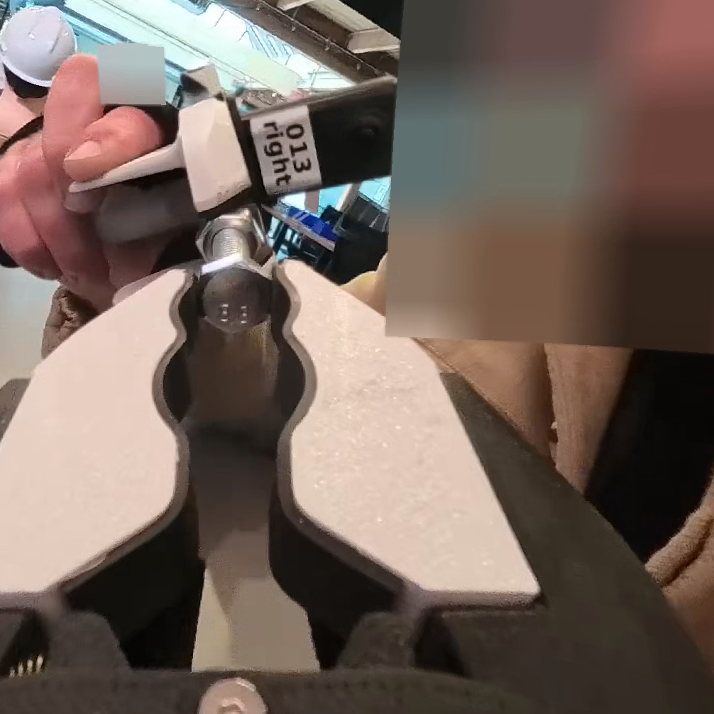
<question>In this photo, does point column 289, row 320 lie less than 6 centimetres from the point the shot was taken from?</question>
<answer>Nope</answer>
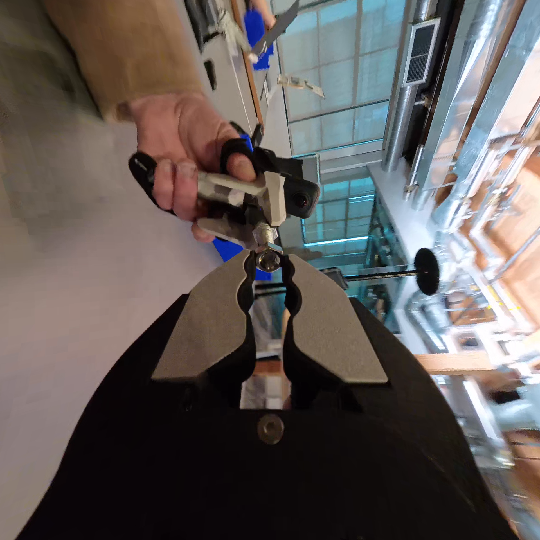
<question>In this photo, does the silver nut at pixel column 267, row 261 lie less than 30 centimetres from the point the shot was taken from?</question>
<answer>Yep</answer>
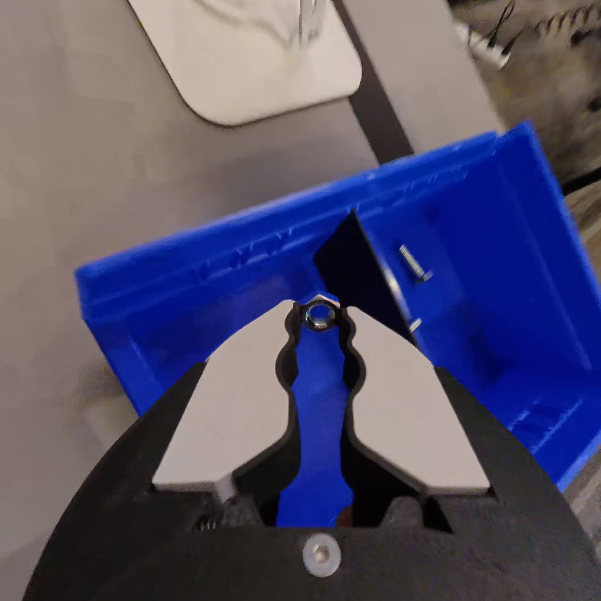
<question>In this photo, does the blue divided bin at pixel column 194, row 276 lie less than 21 centimetres from the point the shot was taken from?</question>
<answer>Yep</answer>
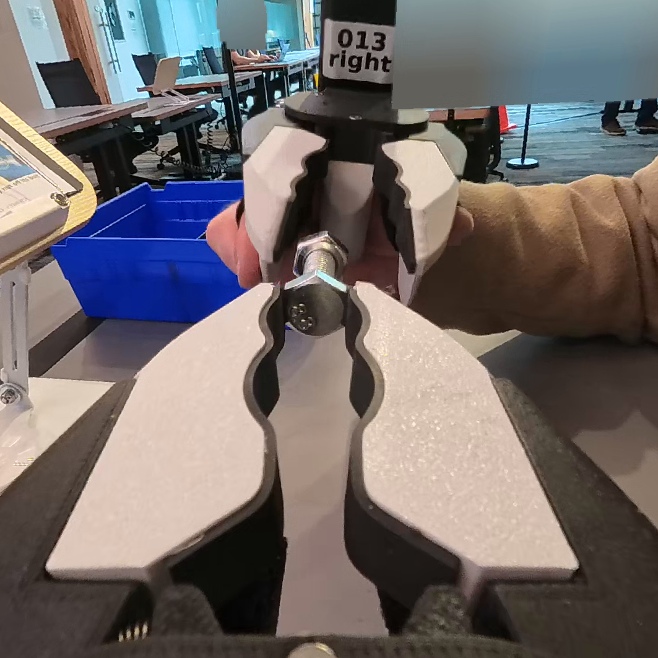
<question>In this photo, does the grey desk at pixel column 591, row 386 lie less than 20 centimetres from the point the shot was taken from?</question>
<answer>Nope</answer>
